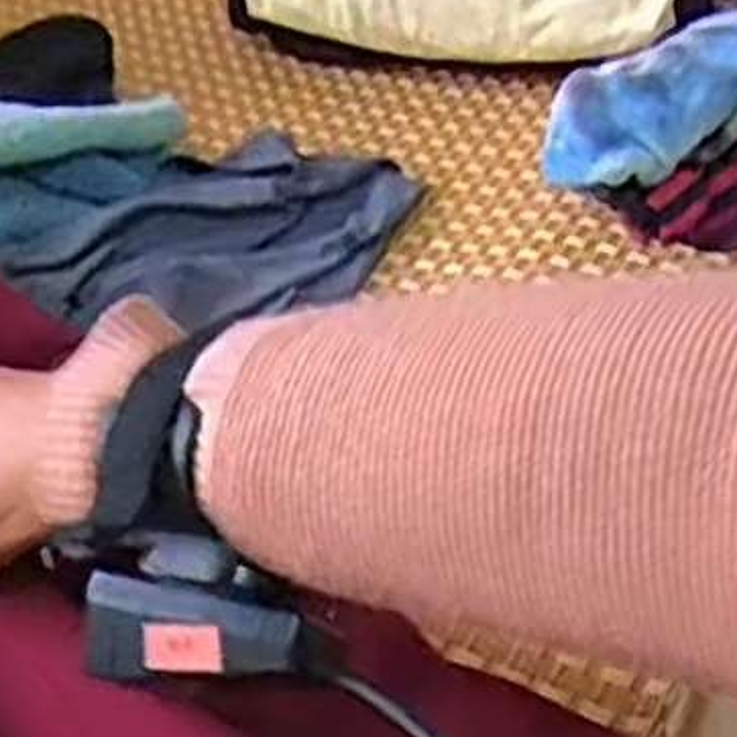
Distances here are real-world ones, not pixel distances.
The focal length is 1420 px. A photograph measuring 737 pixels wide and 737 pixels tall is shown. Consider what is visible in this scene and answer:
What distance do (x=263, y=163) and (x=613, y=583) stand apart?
0.414 metres

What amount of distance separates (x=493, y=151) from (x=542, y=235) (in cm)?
8.5

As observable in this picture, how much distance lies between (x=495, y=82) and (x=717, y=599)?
20.11 inches

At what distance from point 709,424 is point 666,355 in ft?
0.059

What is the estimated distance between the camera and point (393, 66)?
792 mm

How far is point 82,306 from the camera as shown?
2.003ft

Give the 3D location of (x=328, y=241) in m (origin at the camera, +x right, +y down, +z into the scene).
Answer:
(-0.018, -0.059, 0.655)

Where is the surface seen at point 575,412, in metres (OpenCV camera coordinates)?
(0.045, 0.009, 0.305)

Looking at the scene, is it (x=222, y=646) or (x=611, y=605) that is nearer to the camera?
(x=611, y=605)

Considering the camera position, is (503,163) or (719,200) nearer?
(719,200)

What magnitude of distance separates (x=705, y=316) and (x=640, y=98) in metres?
0.339

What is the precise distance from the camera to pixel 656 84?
0.621 meters

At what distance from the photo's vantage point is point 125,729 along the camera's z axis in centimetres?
42.0

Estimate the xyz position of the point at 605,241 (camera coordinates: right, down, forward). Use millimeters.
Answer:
(107, -58, 637)

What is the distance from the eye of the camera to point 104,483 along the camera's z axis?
38.8cm

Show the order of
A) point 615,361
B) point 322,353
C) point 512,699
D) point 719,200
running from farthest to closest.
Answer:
point 719,200
point 512,699
point 322,353
point 615,361

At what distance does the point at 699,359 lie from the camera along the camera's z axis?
0.961 feet

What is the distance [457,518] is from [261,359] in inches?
2.94

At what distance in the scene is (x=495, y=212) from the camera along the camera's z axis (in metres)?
0.675

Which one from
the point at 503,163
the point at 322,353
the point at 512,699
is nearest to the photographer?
the point at 322,353

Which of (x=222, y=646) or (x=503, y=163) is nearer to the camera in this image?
(x=222, y=646)

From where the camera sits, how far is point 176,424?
1.270ft

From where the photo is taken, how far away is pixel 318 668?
1.268 feet
